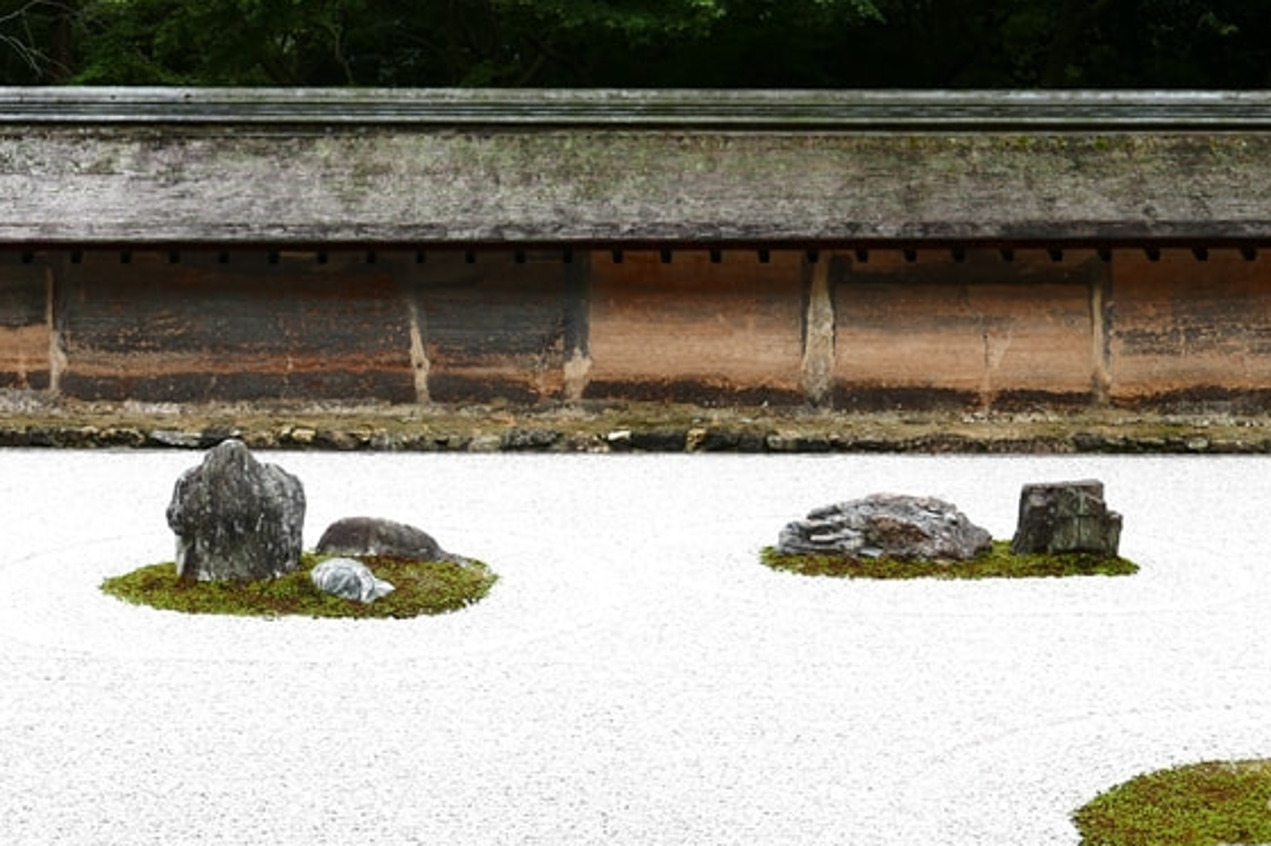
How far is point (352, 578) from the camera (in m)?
7.730
